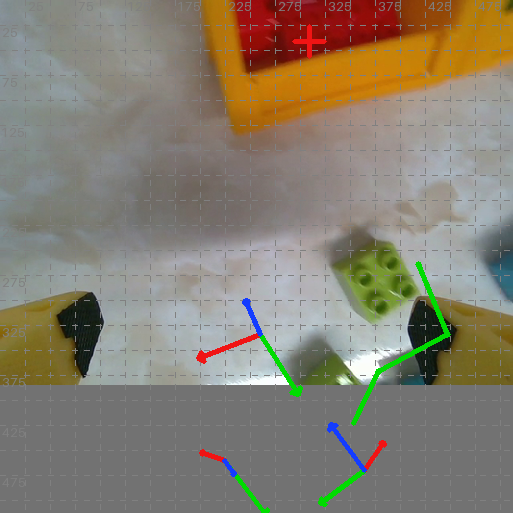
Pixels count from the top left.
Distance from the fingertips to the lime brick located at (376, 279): 3.7 inches.
